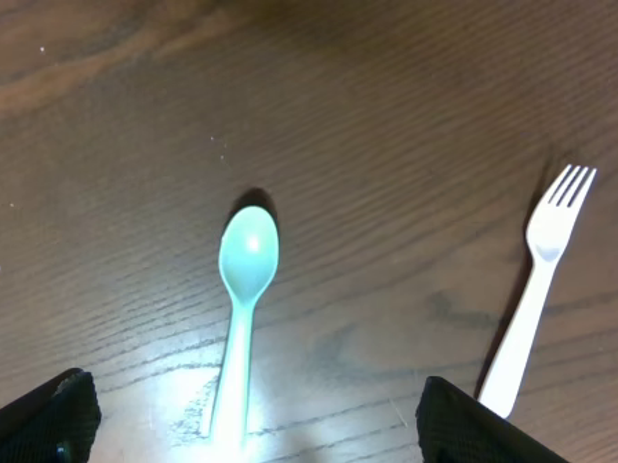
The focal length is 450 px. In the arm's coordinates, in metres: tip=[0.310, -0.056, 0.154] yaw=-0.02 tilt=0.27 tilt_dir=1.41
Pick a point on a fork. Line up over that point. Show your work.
Fork: pixel (551, 225)
Where the gripper would land: (242, 263)
Error right in the image ≈ 0.174 m
Error up in the image ≈ 0.021 m
Image right, in the arm's axes = (cos(yaw), sin(yaw)) = (cos(-0.02), sin(-0.02)) = (1.000, -0.020)
Image up, in the arm's axes = (-sin(yaw), cos(yaw)) = (0.020, 1.000)
Move = error right × image right + error up × image up = 0.174 × (1.000, -0.020) + 0.021 × (0.020, 1.000) = (0.174, 0.018) m
New position = tip + move = (0.310, -0.056) + (0.174, 0.018) = (0.484, -0.038) m
Distance to move = √(0.174² + 0.018²) = 0.175 m
Already lined up (within 0.02 m)? 0.175 ≥ 0.02, so no
